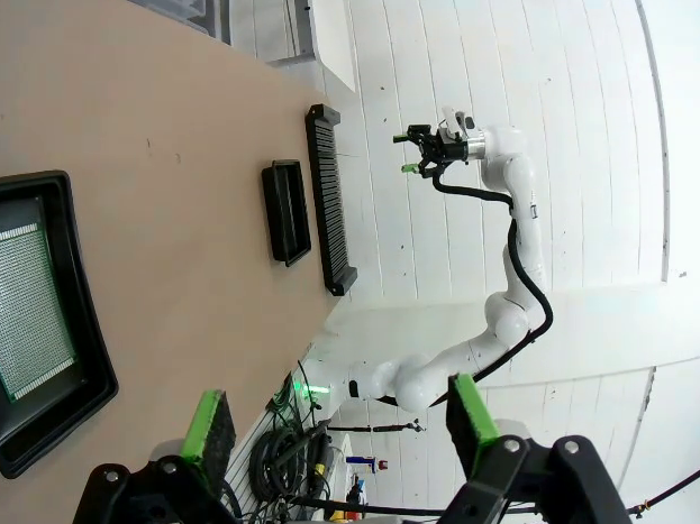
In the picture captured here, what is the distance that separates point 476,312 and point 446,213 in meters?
0.561

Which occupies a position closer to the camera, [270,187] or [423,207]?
[270,187]

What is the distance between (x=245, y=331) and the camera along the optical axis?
0.597 m

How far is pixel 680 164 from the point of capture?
1661mm

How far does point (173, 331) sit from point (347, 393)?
831mm

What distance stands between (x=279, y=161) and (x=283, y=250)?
160 millimetres

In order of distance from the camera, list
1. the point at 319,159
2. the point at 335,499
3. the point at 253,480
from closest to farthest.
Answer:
the point at 253,480 → the point at 319,159 → the point at 335,499

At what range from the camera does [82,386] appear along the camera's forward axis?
279 mm

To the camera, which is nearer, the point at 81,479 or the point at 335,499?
the point at 81,479

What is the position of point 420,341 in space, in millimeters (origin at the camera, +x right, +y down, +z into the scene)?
(392, 441, 2202)

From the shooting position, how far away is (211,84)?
522 mm

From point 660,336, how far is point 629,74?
1487mm

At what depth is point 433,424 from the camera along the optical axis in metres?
2.284

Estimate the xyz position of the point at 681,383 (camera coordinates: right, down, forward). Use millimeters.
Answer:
(2119, 770, 1893)

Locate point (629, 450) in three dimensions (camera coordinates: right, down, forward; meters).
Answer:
(1.885, 1.265, 2.065)

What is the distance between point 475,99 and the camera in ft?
6.124

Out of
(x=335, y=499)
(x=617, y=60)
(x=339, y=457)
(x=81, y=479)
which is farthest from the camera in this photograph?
(x=617, y=60)

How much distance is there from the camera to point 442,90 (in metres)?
1.899

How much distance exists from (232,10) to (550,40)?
1843mm

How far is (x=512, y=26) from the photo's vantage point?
1729 mm

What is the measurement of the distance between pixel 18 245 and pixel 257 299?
0.433 meters

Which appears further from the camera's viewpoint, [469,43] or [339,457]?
[469,43]

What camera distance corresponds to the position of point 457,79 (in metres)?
1.866
